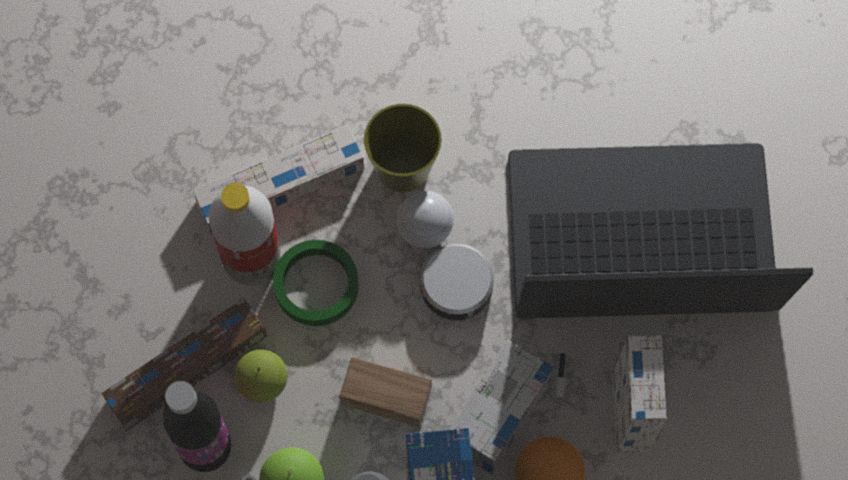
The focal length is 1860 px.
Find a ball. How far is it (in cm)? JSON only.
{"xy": [425, 219], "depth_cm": 212.5}
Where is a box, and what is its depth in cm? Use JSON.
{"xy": [292, 170], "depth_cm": 217.3}
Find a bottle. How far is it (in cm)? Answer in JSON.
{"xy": [245, 234], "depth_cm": 202.1}
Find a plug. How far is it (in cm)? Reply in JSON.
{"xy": [560, 378], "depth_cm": 211.9}
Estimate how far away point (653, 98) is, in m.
2.246
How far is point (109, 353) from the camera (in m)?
2.139
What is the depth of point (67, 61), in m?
2.260
